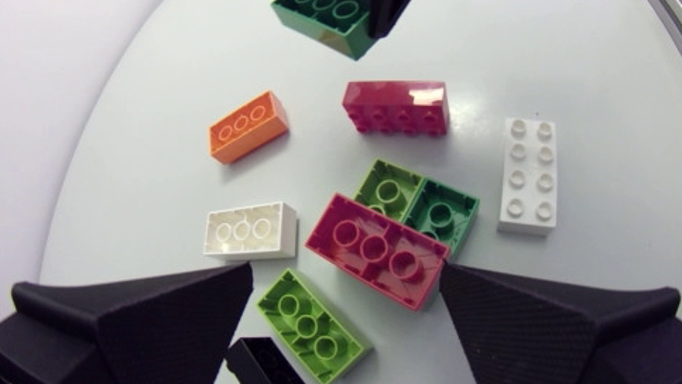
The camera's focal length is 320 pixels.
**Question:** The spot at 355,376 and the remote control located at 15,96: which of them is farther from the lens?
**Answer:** not found

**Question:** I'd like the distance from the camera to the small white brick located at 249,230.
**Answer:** 19.7 cm

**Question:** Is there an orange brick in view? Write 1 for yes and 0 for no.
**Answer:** 1

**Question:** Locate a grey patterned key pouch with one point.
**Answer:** grey patterned key pouch not found

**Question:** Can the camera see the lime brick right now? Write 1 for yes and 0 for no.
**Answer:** 1

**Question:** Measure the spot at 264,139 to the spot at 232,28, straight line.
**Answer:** 21.4 cm

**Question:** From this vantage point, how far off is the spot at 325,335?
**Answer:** 15.9 cm

